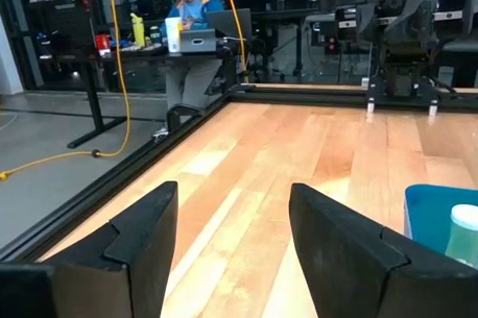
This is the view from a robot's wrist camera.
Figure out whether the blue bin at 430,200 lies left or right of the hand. right
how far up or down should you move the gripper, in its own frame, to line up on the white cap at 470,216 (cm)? 8.3 down
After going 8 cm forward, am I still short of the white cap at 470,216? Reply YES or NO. YES.
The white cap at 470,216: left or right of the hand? right
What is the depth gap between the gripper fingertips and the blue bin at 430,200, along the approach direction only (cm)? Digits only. 16.5
